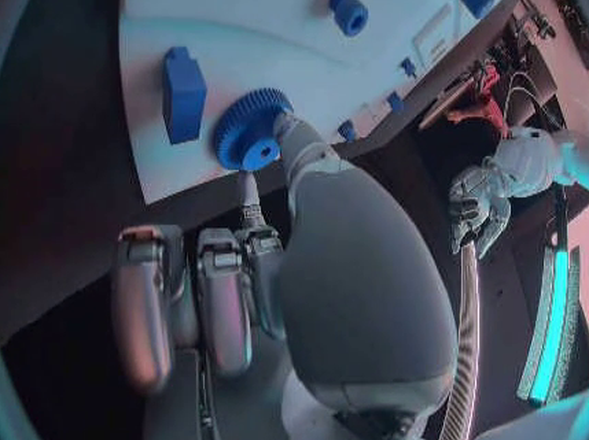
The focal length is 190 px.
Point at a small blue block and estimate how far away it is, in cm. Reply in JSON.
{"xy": [184, 88], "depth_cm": 5.0}
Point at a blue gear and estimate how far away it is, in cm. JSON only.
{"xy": [243, 139], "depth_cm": 11.2}
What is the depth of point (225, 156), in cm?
11.8
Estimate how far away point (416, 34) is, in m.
0.13
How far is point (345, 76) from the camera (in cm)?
14.2
